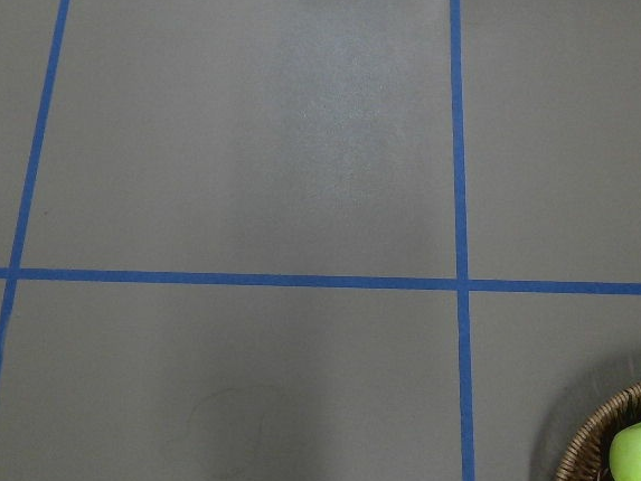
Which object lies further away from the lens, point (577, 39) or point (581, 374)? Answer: point (577, 39)
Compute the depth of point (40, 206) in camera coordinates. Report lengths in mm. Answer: 477
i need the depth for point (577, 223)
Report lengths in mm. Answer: 459
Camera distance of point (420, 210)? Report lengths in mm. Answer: 466
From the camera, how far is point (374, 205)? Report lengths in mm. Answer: 468
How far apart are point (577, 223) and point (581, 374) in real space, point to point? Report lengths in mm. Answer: 130
